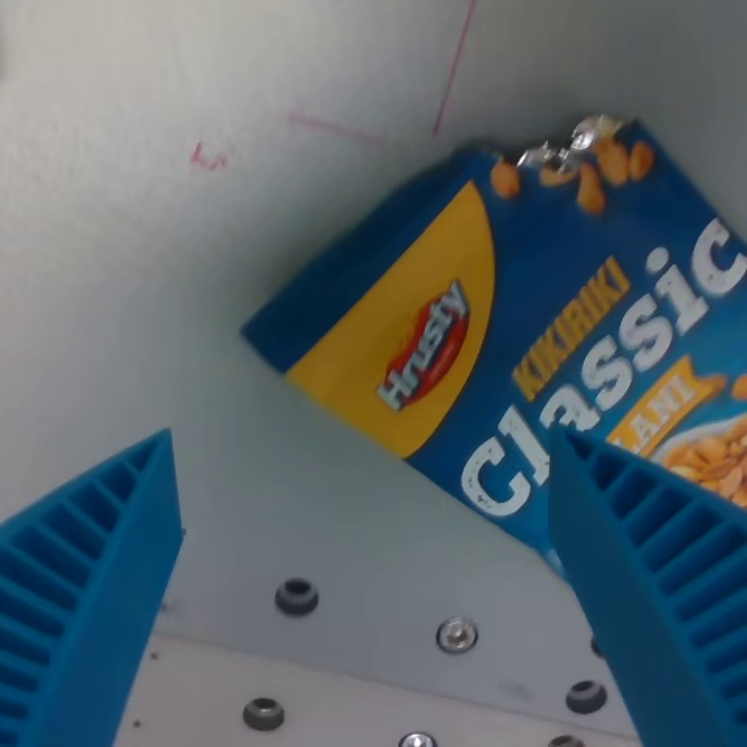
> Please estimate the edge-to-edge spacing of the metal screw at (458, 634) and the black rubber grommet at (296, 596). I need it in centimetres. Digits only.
5
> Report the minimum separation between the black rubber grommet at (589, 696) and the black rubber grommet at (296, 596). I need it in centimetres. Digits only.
12
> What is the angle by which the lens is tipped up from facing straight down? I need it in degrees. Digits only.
22
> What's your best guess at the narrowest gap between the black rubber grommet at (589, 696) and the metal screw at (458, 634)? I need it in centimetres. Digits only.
5
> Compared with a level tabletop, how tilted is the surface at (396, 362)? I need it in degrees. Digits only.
3
